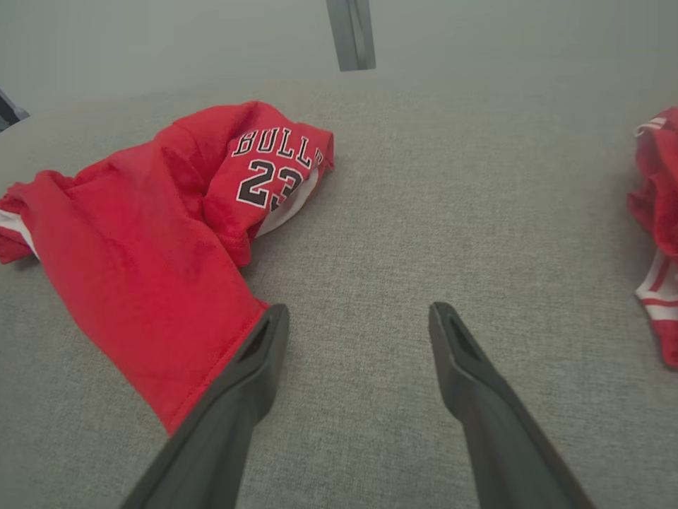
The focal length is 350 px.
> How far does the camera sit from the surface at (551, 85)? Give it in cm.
About 30.9 cm.
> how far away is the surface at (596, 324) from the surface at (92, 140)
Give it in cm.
About 49.7 cm.
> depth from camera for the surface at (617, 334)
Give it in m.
About 0.157 m.
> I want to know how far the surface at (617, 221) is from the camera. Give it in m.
About 0.195 m.
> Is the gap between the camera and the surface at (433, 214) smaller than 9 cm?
No.
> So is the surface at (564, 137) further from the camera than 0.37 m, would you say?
No.
